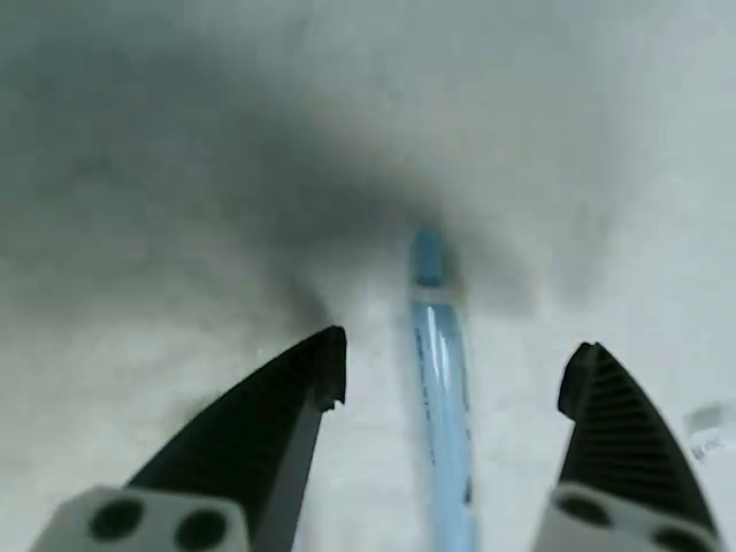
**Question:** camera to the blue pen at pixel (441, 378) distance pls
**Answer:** It's roughly 15.2 centimetres from the lens.

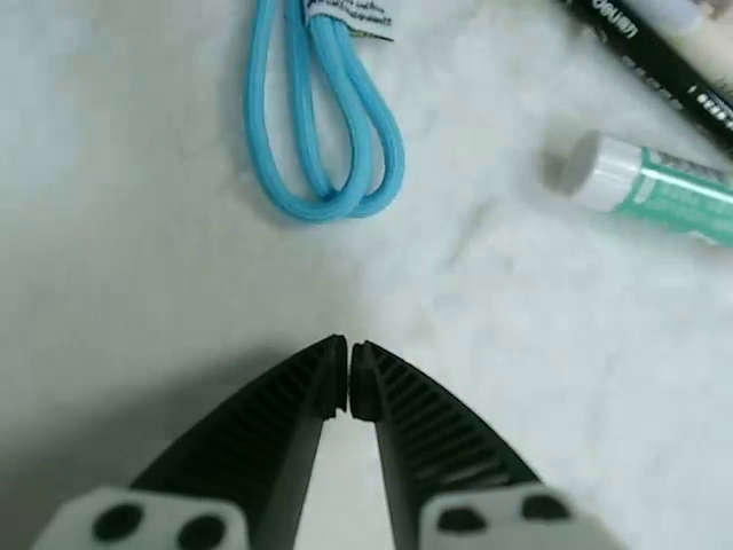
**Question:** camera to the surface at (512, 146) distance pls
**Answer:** It's roughly 15.2 centimetres from the lens.

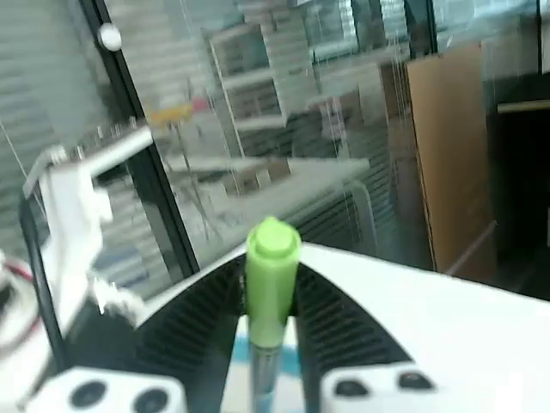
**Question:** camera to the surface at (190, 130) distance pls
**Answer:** It's roughly 77.9 centimetres from the lens.

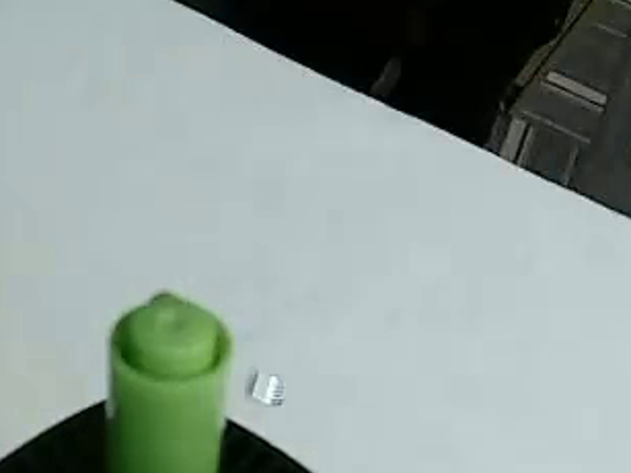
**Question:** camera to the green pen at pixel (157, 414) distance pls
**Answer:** It's roughly 10.9 centimetres from the lens.

